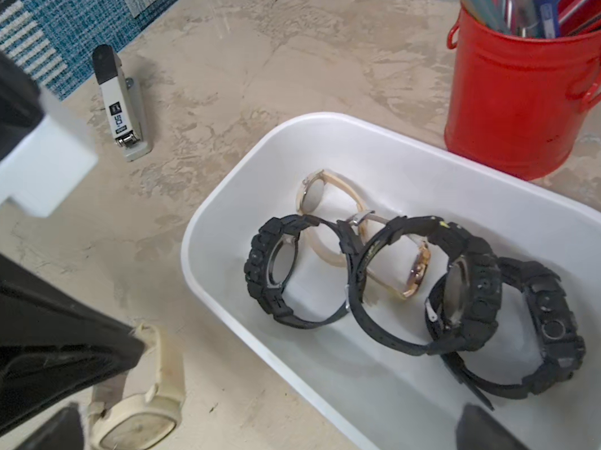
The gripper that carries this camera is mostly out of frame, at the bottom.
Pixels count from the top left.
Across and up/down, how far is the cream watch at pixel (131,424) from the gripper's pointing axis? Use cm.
Aligning the claw with the cream watch at pixel (131,424) in the gripper's own frame takes 6.4 cm to the left and 6.7 cm down.

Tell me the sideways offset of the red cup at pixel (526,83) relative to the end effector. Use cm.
With respect to the gripper tips, the lateral displacement of the red cup at pixel (526,83) is 15.7 cm to the right.

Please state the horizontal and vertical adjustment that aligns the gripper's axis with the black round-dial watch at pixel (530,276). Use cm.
Aligning the claw with the black round-dial watch at pixel (530,276) in the gripper's frame takes 14.6 cm to the right and 3.5 cm down.

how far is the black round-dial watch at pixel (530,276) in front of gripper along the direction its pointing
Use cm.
The gripper's remaining advance to be level with the black round-dial watch at pixel (530,276) is 11.7 cm.

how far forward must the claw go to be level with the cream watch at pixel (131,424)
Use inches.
The forward offset of the cream watch at pixel (131,424) from the gripper's fingertips along the tool axis is 2.1 in.

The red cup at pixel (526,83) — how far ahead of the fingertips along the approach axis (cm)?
Only counting the approach direction, the red cup at pixel (526,83) is forward of the fingertip plane by 18.5 cm.

